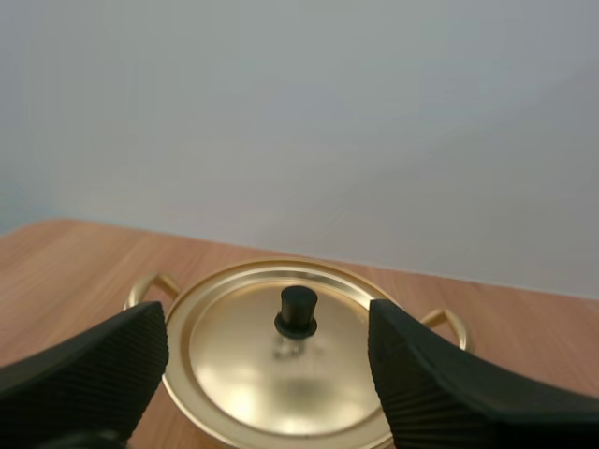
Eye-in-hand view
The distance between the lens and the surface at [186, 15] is 14 inches.
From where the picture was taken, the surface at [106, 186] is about 17 inches away.
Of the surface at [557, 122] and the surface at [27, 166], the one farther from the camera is the surface at [27, 166].
